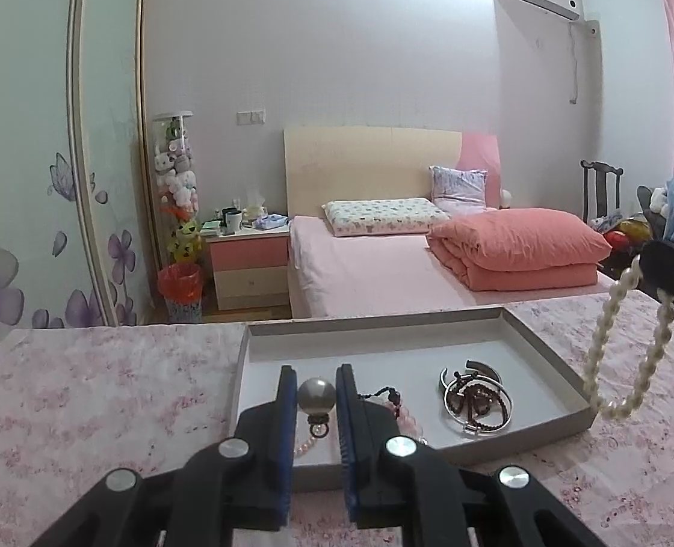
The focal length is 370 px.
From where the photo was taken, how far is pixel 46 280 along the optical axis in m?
0.997

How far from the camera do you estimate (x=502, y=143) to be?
2.421 metres

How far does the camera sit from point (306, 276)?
1.508 m

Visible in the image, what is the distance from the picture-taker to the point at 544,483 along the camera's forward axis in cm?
22.6

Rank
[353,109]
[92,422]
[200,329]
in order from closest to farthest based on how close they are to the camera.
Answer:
[92,422] < [200,329] < [353,109]

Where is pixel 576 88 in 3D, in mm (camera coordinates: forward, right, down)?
(2362, 2055, -1580)

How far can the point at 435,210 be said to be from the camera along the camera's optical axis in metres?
2.067

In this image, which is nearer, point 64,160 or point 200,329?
point 200,329

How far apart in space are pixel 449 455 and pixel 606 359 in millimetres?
297

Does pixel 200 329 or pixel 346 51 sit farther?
pixel 346 51

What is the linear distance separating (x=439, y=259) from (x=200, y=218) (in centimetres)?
148.9

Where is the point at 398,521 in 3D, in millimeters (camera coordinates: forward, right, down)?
(62, 13, 50)

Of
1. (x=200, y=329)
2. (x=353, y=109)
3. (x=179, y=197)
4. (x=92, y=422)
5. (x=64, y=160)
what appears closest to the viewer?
(x=92, y=422)

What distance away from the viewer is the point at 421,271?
1496mm

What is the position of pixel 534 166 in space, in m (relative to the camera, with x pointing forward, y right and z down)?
(2.522, 1.550, -0.843)

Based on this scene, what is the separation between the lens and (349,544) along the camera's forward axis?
195mm

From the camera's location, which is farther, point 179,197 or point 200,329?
point 179,197

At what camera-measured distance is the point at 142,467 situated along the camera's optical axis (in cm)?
24.2

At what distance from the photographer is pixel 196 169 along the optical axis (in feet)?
6.993

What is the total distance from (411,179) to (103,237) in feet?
6.018

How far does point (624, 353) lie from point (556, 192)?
2782mm

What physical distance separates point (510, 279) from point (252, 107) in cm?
174.6

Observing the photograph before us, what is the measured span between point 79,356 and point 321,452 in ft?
1.119
